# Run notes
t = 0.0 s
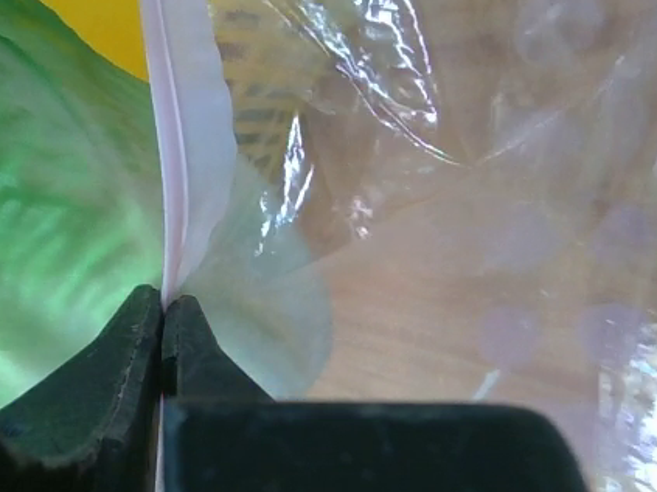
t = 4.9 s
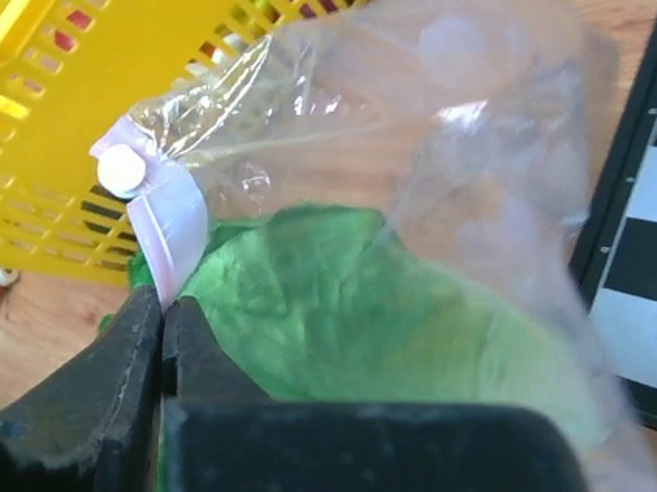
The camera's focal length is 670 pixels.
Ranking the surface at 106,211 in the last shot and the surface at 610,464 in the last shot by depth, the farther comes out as the surface at 106,211 in the last shot.
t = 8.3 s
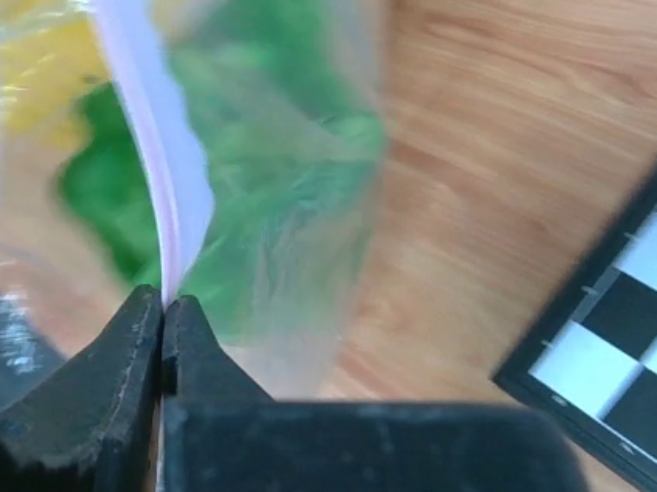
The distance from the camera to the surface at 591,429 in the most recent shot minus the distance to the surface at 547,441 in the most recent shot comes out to 13 inches.
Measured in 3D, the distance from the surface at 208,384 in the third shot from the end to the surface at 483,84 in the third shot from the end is 10 inches.
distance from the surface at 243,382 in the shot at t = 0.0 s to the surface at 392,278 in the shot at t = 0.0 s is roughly 10 inches
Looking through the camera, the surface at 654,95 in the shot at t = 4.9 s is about 14 inches away.
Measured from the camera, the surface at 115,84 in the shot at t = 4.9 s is 15 inches away.
